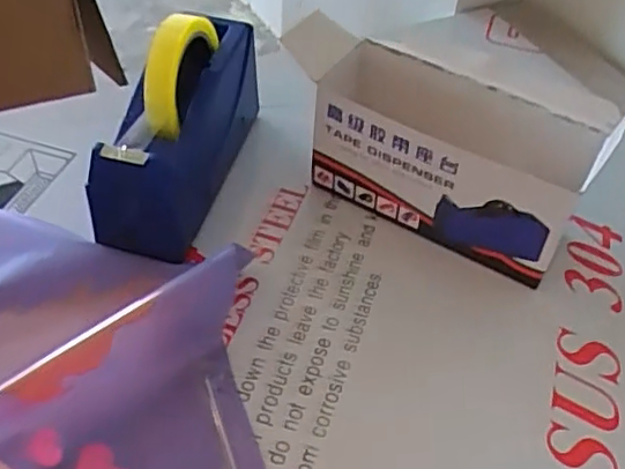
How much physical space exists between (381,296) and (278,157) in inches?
8.37

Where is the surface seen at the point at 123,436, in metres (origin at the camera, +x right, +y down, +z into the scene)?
(-0.118, 0.125, 0.425)

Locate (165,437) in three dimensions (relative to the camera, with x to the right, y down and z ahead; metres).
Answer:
(-0.092, 0.128, 0.429)

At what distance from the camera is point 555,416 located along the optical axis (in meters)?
0.448

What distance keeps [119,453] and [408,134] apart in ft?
0.943

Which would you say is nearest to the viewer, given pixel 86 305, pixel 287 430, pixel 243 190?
pixel 287 430

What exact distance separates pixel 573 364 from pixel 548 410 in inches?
1.81

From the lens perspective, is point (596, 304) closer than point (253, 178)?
Yes

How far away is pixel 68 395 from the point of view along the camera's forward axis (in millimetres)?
416

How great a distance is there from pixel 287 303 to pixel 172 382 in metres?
0.104

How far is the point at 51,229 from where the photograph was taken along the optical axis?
1.797 ft

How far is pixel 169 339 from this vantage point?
453mm

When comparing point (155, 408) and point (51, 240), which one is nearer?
point (155, 408)

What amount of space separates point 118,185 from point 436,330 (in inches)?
9.75

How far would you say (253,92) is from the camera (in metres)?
0.632

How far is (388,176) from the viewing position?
20.86 inches

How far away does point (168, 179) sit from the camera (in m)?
0.493

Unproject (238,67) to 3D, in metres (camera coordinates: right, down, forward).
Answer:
(-0.063, -0.142, 0.583)

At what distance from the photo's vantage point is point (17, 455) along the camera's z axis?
40.6 cm

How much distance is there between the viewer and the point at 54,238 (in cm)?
53.5

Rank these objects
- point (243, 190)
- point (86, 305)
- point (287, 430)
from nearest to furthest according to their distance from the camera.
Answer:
point (287, 430) → point (86, 305) → point (243, 190)

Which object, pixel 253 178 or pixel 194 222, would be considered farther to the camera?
pixel 253 178

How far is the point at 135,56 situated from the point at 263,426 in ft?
3.890
